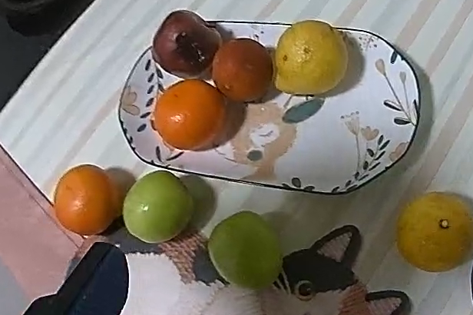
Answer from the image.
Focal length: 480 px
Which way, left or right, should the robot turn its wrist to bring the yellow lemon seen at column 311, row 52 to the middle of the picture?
Right

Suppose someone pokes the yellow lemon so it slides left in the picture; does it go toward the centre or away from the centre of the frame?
Toward the centre

